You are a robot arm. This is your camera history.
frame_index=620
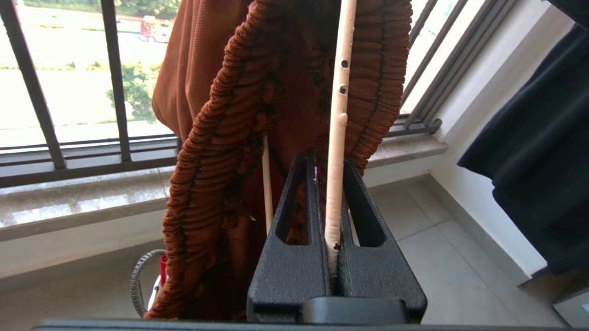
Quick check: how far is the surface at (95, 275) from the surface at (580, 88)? 1251 mm
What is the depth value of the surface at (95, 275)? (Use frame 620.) 866 mm
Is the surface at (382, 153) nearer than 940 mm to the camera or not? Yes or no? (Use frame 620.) no
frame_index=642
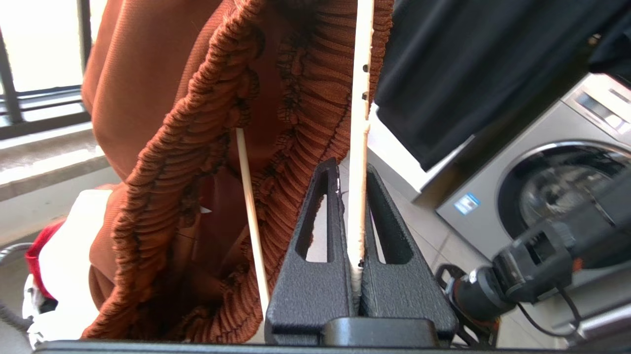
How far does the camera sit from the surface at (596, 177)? 1127 mm
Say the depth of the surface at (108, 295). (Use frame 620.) 842 mm
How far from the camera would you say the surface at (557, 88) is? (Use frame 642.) 1120 mm
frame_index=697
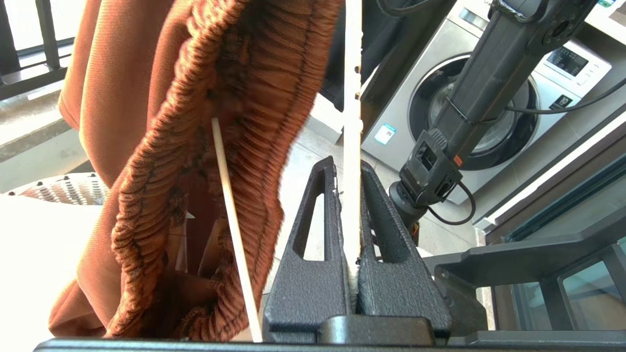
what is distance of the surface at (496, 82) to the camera 384 mm
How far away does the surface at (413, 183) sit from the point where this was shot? 587 mm
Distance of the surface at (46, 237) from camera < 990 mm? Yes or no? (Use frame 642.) yes
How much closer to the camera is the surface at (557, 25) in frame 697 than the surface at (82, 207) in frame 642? 187 mm
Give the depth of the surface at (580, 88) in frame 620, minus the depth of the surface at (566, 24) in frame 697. 226 mm
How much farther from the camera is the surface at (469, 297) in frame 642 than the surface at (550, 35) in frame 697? 225 mm
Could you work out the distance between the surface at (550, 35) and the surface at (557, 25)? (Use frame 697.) 10 mm
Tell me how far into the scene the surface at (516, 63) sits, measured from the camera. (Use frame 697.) 361 mm
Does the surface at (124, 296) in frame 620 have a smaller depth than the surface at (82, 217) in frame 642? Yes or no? no
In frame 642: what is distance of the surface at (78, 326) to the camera 451 mm
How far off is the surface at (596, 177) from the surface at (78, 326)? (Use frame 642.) 1516 mm
